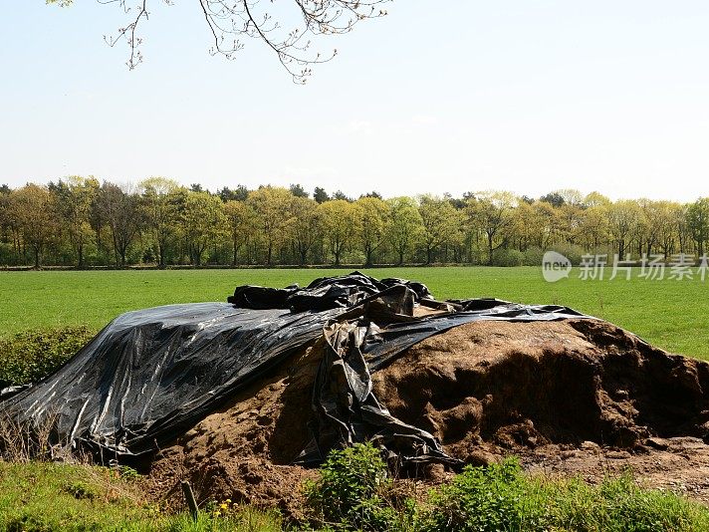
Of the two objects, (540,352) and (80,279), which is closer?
(540,352)

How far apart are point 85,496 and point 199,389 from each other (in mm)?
2736

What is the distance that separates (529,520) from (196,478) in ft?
11.6

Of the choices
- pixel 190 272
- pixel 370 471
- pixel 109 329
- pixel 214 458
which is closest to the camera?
pixel 370 471

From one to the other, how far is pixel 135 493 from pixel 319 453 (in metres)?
1.95

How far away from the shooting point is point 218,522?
5774 mm

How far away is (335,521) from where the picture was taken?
6.07 m

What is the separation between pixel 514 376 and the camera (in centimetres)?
879

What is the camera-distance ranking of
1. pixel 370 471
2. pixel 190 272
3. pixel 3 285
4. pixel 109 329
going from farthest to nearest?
pixel 190 272 → pixel 3 285 → pixel 109 329 → pixel 370 471

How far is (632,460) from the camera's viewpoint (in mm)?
7777

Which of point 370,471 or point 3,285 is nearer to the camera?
point 370,471

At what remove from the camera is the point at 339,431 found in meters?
7.84

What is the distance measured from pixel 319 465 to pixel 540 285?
42.9m

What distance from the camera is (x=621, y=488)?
5.76 metres

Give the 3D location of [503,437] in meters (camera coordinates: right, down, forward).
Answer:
(1.76, 2.03, 8.30)

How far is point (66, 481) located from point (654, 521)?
557cm

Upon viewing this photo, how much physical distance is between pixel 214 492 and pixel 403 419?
2.45 metres

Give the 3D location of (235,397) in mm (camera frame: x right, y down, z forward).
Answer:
(-1568, 1727, 9320)

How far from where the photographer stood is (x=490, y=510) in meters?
5.34

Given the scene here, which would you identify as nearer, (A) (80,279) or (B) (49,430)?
(B) (49,430)

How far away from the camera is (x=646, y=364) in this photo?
955 cm

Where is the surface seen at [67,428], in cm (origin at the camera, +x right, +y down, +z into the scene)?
(-387, 220, 956)

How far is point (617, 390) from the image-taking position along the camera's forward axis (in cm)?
917
